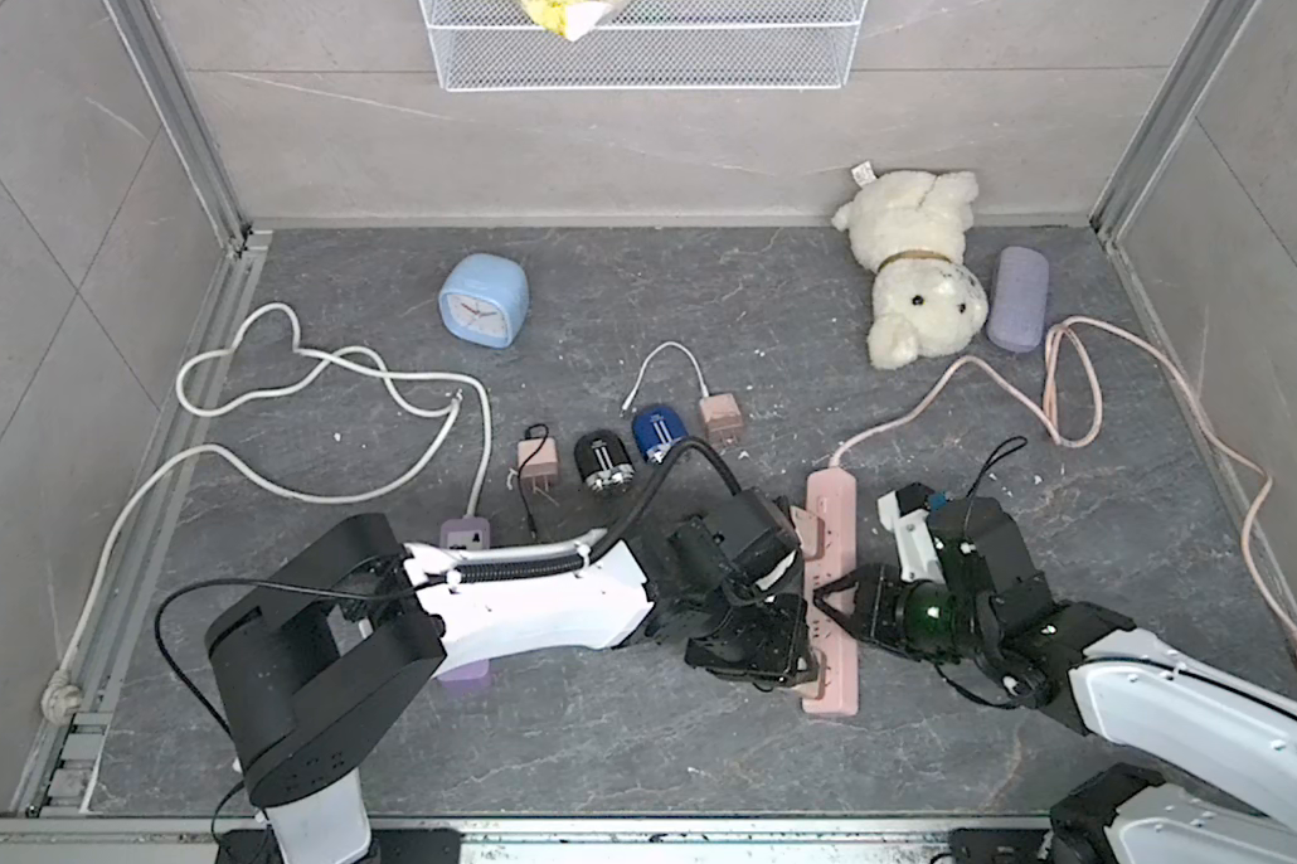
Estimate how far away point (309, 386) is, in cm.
106.7
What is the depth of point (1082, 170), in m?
1.216
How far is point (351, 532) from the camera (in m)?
0.491
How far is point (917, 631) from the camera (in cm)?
75.8
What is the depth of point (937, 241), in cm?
109.5
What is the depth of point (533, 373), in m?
1.080
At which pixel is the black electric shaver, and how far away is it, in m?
(605, 464), 0.965 m
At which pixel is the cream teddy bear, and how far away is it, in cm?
(927, 296), 105.1 cm
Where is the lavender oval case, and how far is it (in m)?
(1019, 318), 1.096 m
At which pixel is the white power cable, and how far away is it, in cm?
(394, 379), 106.4 cm
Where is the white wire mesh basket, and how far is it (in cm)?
(768, 0), 91.9 cm
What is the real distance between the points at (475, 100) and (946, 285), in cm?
59.7
